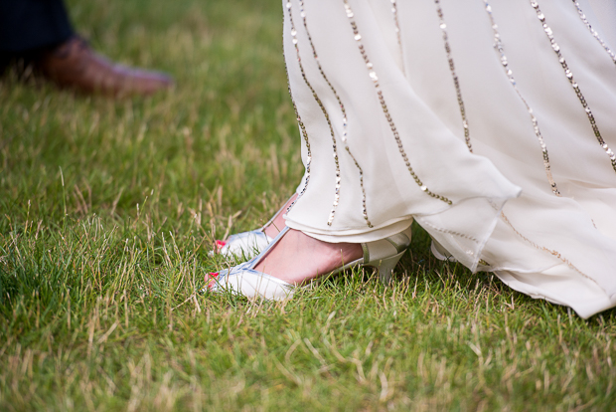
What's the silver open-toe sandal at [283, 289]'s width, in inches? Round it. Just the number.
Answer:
3
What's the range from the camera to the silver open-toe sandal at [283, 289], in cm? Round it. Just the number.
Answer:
93
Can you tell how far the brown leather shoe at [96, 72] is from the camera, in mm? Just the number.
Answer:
1611
